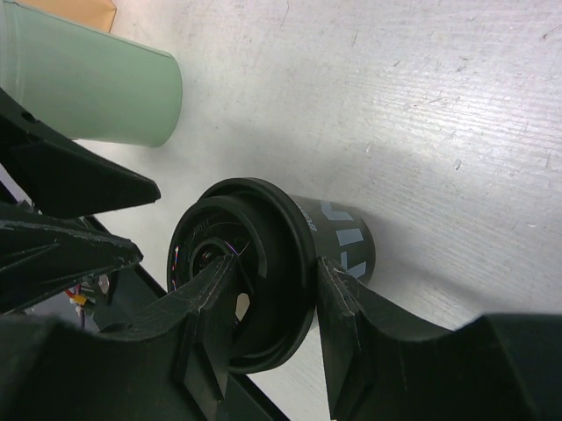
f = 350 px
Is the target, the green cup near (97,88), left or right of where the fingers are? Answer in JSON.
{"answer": "left"}
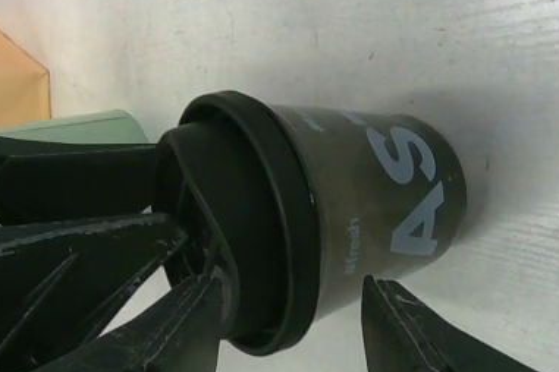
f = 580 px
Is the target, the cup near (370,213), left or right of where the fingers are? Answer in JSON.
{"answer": "right"}
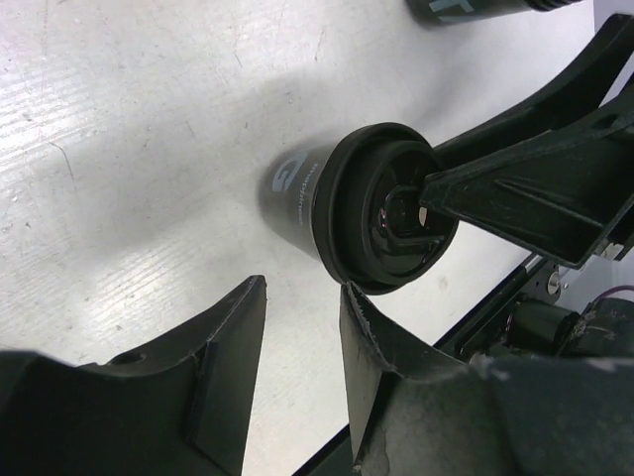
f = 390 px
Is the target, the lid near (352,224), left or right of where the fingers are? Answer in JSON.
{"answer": "right"}
